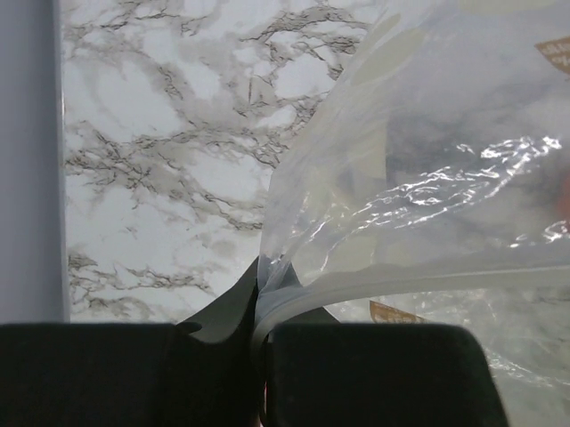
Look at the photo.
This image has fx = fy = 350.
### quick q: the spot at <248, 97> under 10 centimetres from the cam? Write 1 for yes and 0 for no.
0

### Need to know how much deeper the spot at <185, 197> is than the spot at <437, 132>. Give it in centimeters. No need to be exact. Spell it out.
six centimetres

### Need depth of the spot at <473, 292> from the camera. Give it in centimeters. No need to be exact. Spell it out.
thirty-three centimetres

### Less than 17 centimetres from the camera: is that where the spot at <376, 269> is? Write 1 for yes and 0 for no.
0

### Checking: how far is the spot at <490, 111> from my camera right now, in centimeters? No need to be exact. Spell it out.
thirty-one centimetres

